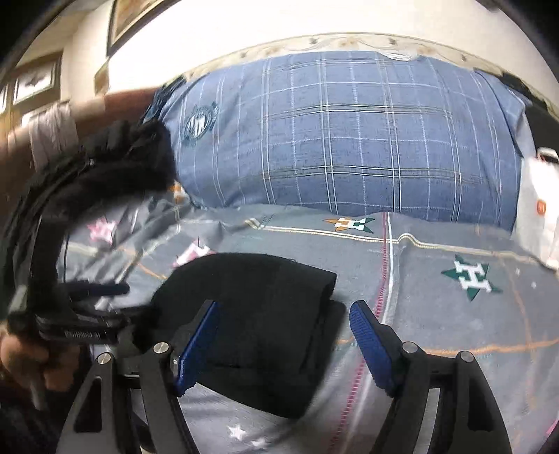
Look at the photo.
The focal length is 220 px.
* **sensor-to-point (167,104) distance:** 556 mm
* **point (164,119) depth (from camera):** 567 mm
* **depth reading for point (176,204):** 564 mm
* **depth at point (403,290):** 206 mm
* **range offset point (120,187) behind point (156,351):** 399 mm
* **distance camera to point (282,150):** 457 mm
